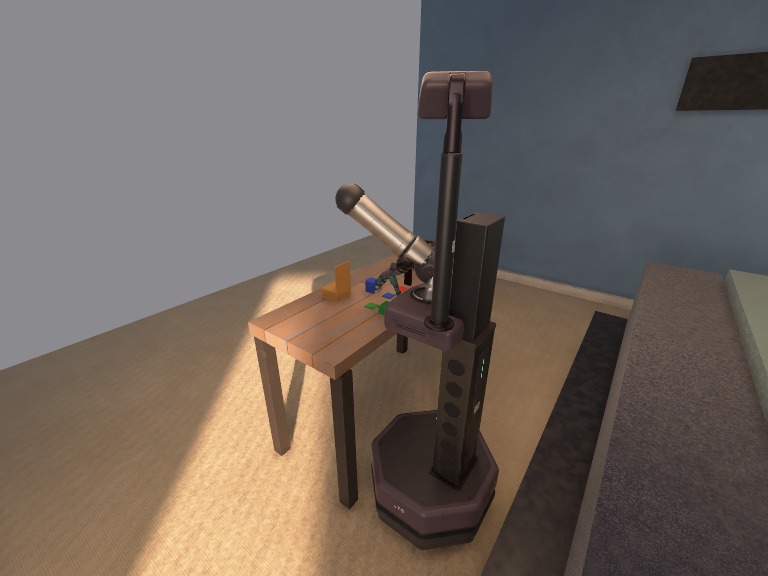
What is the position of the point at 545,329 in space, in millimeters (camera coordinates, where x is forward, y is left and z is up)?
(2913, -1326, -341)

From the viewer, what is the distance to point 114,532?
1.467 m

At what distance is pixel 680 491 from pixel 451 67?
373.8 centimetres

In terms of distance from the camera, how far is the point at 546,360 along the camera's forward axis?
2.532m

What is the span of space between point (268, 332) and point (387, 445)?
0.713 m

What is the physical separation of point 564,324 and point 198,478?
9.170ft

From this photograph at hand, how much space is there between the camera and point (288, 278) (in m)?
3.868

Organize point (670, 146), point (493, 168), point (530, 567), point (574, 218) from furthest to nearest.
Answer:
point (493, 168)
point (574, 218)
point (670, 146)
point (530, 567)

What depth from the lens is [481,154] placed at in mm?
3585

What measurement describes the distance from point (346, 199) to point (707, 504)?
3.876ft

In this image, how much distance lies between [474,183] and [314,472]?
122.44 inches

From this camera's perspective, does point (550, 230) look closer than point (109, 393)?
No

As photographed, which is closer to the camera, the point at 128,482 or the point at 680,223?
the point at 128,482

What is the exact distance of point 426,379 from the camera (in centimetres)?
234.4

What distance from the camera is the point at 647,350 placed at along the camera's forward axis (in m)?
1.335

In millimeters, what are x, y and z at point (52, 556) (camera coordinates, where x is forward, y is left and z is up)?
(1385, 1294, -1048)

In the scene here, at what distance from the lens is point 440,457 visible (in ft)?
4.491

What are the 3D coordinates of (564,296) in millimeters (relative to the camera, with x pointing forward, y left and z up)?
(3469, -1765, -83)

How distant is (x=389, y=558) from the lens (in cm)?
137.9

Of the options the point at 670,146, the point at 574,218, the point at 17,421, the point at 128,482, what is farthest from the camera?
the point at 574,218

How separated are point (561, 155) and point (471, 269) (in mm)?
2758

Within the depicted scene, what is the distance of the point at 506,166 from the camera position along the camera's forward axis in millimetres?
3480

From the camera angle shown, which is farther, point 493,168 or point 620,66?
point 493,168
